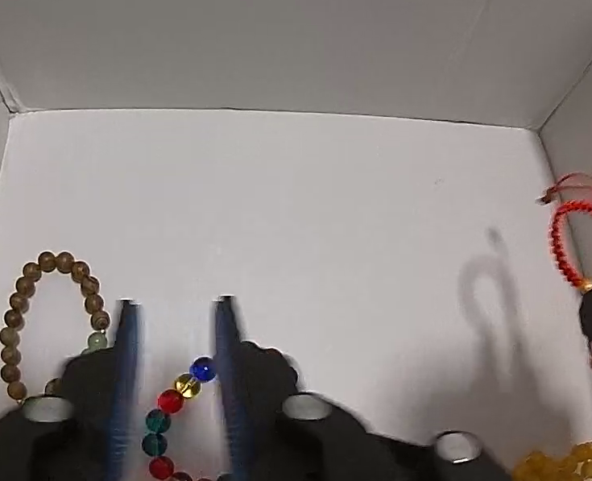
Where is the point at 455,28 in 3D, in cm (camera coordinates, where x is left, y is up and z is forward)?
(-8.1, 9.7, 21.4)

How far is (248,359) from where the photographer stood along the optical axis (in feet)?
0.306

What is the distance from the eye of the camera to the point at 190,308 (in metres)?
0.205

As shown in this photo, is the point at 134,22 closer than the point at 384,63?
Yes

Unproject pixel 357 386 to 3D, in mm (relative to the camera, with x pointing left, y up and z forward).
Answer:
(-28, -62, 208)

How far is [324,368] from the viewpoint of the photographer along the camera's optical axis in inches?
8.17

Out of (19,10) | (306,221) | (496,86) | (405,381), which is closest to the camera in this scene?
(19,10)

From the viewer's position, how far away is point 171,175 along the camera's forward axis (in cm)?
22.8

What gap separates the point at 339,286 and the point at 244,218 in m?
0.054

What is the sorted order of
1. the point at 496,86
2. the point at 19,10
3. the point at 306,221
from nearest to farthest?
the point at 19,10, the point at 306,221, the point at 496,86

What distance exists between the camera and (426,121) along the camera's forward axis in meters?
0.277

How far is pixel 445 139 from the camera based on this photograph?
10.81 inches

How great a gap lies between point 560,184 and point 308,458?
0.272m

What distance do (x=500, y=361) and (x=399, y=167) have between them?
0.369 feet

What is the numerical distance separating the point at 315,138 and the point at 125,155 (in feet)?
0.320

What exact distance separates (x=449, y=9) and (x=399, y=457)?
196 millimetres

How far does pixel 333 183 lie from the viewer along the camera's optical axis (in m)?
0.246

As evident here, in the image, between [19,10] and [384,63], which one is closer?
[19,10]

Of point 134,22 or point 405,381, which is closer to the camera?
point 134,22

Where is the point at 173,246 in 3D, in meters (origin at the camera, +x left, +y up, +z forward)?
(0.054, -0.003, 0.214)

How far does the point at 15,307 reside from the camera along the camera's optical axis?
18.4cm

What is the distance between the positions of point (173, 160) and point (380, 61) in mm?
114

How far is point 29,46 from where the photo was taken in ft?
0.612
